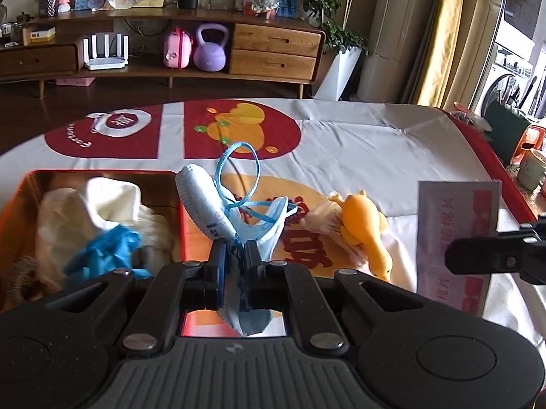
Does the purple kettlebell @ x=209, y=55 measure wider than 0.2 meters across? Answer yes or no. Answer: no
